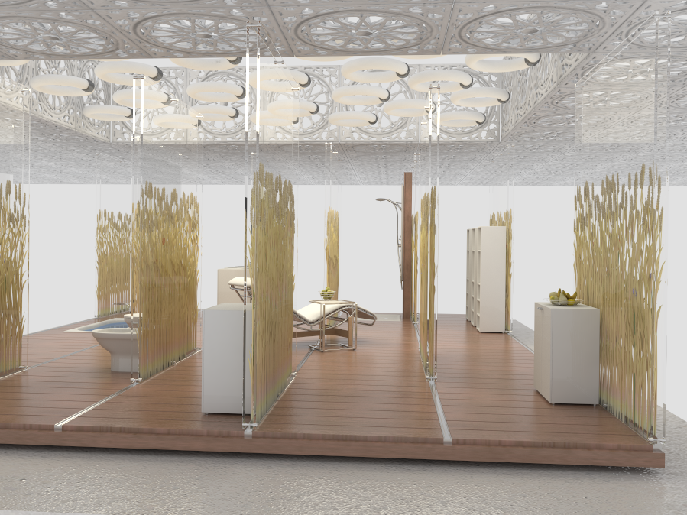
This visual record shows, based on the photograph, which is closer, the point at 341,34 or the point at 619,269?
the point at 619,269

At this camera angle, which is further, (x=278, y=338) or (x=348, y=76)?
(x=348, y=76)

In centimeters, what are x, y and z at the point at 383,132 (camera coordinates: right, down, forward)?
(62, -195, 1056)

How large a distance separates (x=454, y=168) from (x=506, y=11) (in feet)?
30.6

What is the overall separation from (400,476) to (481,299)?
5.65m

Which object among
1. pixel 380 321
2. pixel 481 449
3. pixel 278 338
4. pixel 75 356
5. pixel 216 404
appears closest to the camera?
pixel 481 449

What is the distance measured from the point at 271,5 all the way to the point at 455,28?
1397 millimetres

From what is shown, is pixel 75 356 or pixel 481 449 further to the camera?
pixel 75 356

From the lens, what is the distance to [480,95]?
26.7 ft

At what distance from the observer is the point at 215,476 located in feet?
12.9

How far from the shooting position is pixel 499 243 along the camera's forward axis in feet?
30.7

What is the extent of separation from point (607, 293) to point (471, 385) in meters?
1.46

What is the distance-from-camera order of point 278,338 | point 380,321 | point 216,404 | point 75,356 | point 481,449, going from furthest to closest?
point 380,321 > point 75,356 > point 278,338 > point 216,404 > point 481,449

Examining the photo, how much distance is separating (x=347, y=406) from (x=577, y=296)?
7.32ft

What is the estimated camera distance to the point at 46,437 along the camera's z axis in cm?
434

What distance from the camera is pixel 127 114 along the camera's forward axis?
957 cm

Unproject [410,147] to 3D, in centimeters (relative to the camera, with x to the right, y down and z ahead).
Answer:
(109, -179, 1103)

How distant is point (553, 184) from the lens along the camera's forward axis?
17.1 m

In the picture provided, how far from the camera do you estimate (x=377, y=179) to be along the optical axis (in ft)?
53.8

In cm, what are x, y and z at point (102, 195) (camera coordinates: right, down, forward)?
(-383, -99, 1072)

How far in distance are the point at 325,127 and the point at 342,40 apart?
4.93 m

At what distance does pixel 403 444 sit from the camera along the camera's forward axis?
4.17 m

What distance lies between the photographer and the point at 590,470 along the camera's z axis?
415cm
